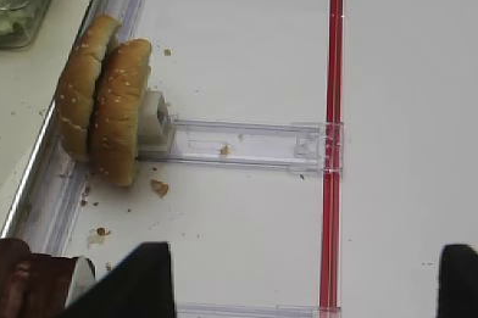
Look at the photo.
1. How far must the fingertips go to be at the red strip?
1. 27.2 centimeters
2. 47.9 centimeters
1. 27.2 centimeters
